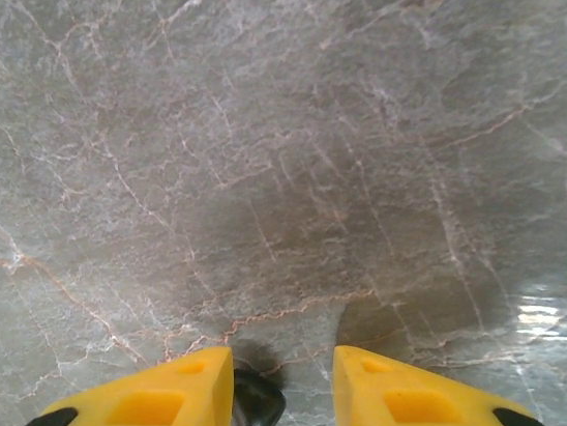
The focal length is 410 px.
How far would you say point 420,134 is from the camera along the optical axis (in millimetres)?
73

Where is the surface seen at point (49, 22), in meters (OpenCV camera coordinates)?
(-0.050, -0.041, 0.085)

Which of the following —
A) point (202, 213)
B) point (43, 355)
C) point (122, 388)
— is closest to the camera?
point (122, 388)

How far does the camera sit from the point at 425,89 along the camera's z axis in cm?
7.0

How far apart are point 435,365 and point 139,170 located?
0.080m

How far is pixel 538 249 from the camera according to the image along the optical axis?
0.244ft

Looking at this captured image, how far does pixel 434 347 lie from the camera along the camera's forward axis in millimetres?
88

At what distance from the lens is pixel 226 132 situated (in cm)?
8.3

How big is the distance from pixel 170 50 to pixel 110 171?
33mm

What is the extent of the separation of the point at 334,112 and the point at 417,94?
0.015 metres

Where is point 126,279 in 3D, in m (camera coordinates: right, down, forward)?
(-0.041, 0.017, 0.106)

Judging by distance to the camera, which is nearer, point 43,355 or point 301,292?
point 301,292

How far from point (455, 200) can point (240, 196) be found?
0.142 ft

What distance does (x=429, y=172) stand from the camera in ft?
0.245

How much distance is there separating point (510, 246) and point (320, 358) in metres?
0.050

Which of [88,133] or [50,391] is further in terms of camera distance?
[50,391]

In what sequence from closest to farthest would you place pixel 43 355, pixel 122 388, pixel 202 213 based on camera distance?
pixel 122 388 < pixel 202 213 < pixel 43 355

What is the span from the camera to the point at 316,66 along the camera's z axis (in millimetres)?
74

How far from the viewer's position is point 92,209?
0.101 m

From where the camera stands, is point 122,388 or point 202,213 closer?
point 122,388

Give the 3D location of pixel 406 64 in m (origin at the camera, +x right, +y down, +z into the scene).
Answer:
(0.021, -0.025, 0.069)

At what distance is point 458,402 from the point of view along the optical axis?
65 mm

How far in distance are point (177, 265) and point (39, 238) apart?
0.043 m
